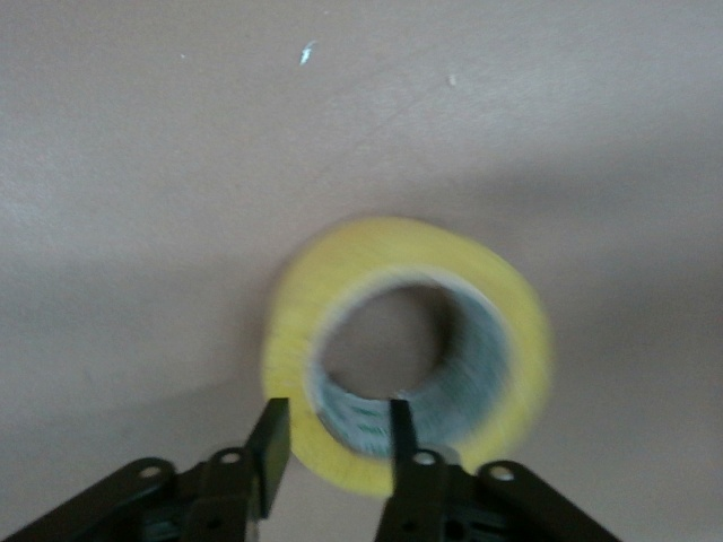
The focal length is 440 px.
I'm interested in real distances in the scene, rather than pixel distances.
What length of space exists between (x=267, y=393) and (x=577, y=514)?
10.5 centimetres

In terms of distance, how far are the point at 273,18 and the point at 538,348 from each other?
0.558 ft

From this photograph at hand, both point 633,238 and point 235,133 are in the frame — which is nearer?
point 235,133

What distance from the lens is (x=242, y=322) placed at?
0.19m

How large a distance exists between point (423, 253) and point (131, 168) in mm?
122

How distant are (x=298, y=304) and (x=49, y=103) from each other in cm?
12.6

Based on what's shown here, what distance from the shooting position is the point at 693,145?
0.736ft

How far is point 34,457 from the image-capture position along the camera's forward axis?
0.19 m

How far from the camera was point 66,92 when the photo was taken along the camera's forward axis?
0.552 ft

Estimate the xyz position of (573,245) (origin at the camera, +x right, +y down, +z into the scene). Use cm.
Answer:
(10.5, -1.5, 22.0)

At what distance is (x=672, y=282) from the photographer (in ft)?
0.77

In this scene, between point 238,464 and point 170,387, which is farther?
point 170,387

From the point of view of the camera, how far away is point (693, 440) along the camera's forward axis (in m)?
0.26

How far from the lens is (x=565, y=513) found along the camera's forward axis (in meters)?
0.10

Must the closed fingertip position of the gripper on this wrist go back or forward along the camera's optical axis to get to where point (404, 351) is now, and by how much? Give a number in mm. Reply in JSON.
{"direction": "forward", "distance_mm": 44}

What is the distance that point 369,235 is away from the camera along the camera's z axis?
167 mm

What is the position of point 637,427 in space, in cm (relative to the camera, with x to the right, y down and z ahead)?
(15.5, 8.6, 24.6)

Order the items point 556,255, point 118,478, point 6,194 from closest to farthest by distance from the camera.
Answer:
point 118,478
point 6,194
point 556,255

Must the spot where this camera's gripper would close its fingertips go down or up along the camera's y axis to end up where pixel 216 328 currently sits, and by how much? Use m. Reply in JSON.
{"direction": "up", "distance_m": 0.039}

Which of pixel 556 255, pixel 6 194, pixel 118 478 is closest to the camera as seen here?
pixel 118 478

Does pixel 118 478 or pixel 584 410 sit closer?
pixel 118 478

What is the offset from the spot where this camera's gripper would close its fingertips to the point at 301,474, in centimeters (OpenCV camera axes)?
(-2.0, 3.2, 4.2)

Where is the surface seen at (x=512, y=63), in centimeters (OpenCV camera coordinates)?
(6.8, -9.8, 20.0)

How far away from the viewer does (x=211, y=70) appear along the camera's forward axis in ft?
0.58

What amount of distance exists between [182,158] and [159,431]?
12.1cm

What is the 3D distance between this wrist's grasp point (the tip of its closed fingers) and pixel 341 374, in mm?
44

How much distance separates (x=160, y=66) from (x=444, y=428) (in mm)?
187
